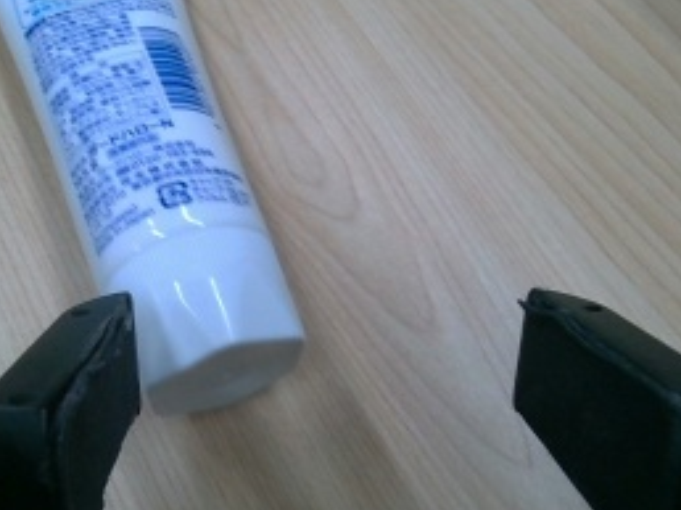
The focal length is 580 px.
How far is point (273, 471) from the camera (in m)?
0.136
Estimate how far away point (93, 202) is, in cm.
12.4
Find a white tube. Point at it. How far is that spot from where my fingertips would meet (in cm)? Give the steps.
Where the fingertips would meet: pixel (324, 318), depth ≈ 11.2 cm
White tube: pixel (96, 27), depth ≈ 14.3 cm
Ahead = object depth - fingertip depth = 14.3 - 11.2 = 3.1 cm
Right of the fingertips ≈ -5.4 cm
Down from the fingertips ≈ -7.1 cm
Straight-line distance = √(ahead² + right² + down²) = √(3.1² + (-5.4)² + (-7.1)²) = 9.4 cm
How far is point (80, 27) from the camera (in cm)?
14.3
